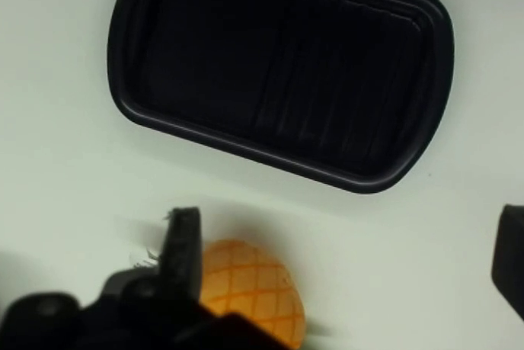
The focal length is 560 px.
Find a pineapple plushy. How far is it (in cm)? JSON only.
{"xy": [247, 282], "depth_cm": 39.2}
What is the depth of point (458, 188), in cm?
43.5
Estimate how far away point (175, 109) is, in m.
0.456
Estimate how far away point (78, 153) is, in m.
0.475
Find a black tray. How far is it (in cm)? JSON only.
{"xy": [281, 53], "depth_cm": 44.0}
